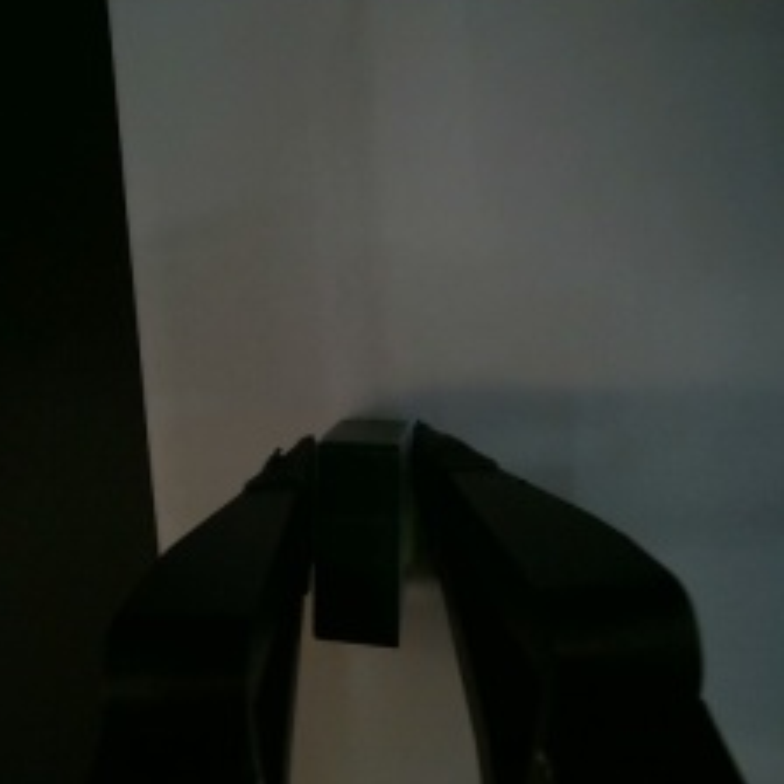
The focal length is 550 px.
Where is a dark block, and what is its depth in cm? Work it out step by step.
Pixel: (365, 530)
Opposite edges: (318, 528), (401, 534)
Apparent span = √((401 - 318)² + (534 - 528)²) = 83 px
Real span ≈ 1.9 cm
Depth = focal length × real span / apparent span = 550 × 1.9 / 83 = 12.6 cm
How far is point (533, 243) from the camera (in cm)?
15.0
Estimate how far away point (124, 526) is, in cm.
18.3
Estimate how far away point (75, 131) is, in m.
0.179
